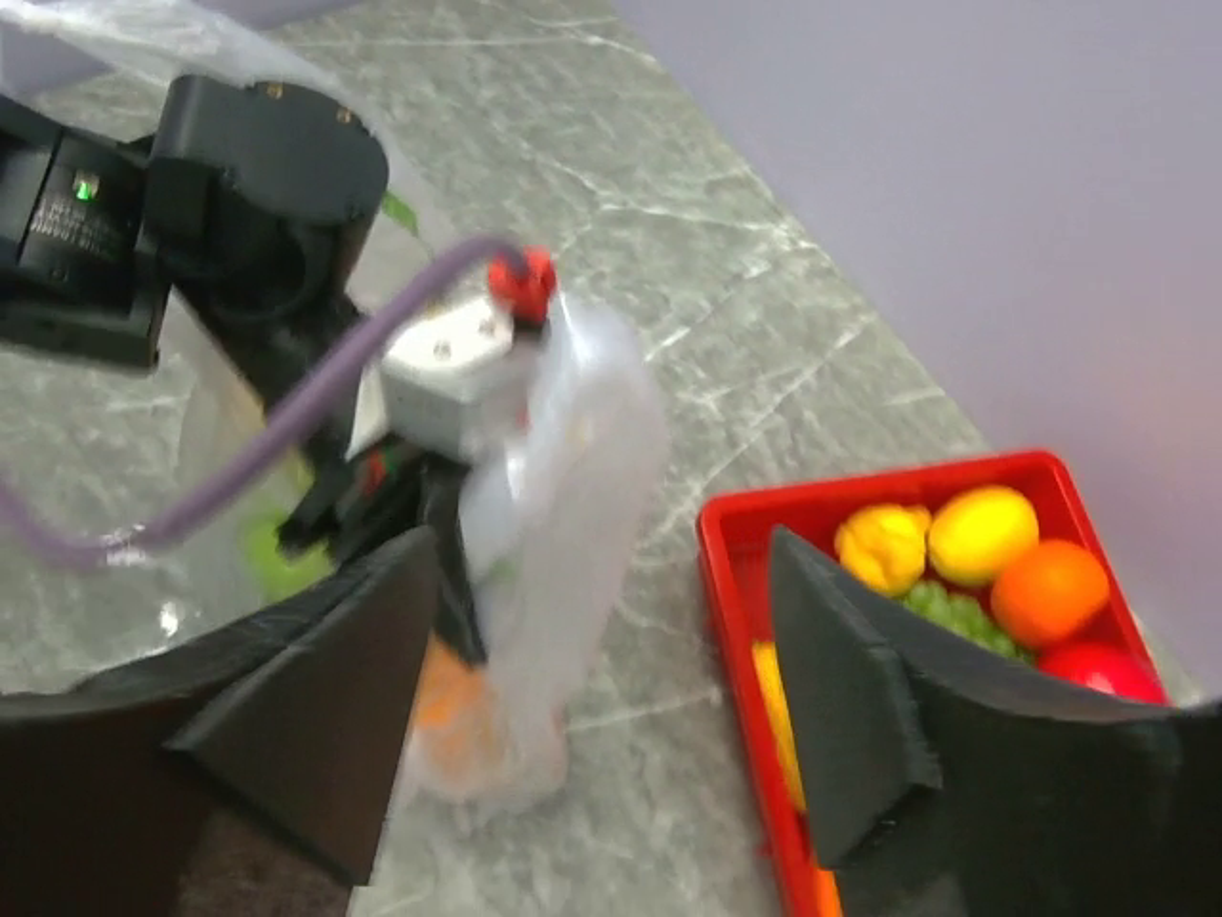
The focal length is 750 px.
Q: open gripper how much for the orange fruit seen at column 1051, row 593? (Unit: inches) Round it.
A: About 3 inches.
